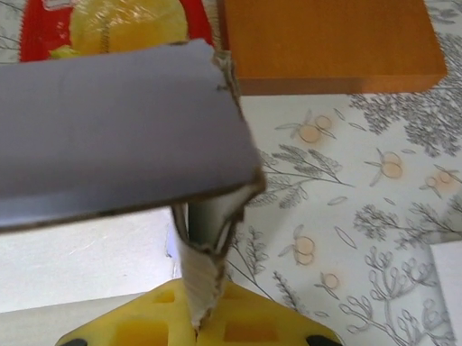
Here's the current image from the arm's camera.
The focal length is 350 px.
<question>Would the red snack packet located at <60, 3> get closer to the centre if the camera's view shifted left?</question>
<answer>yes</answer>
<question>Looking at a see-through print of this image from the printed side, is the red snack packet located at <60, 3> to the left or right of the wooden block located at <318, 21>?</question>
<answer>left</answer>
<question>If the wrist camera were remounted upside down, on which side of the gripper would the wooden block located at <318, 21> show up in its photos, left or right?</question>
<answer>left</answer>
